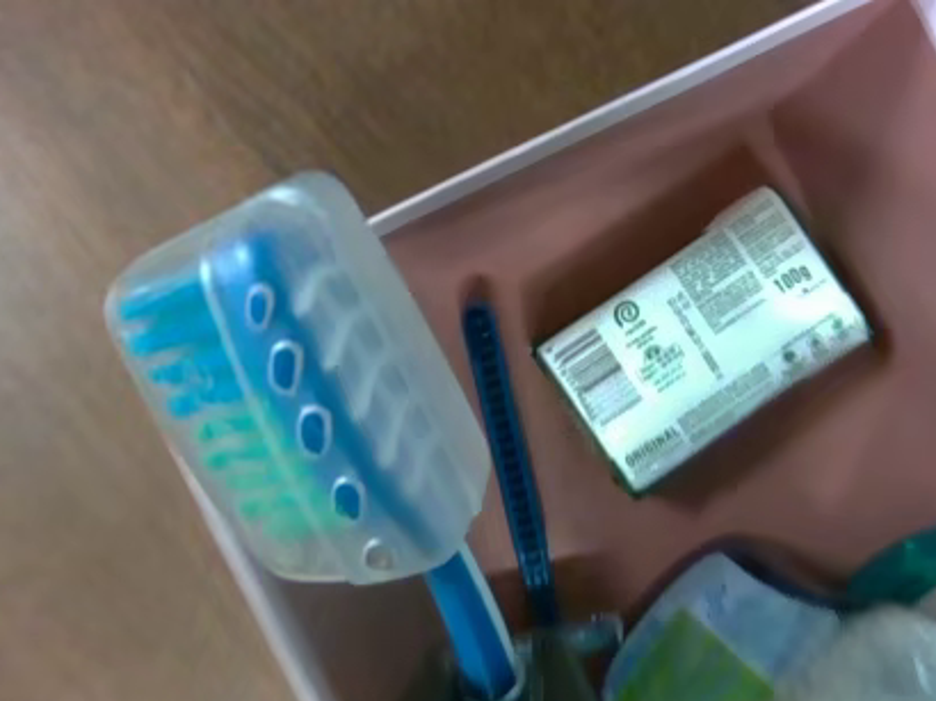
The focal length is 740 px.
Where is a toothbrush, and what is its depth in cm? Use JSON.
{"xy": [286, 364], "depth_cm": 6.4}
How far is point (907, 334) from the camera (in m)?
0.228
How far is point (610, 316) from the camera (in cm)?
21.5
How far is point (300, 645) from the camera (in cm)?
15.5
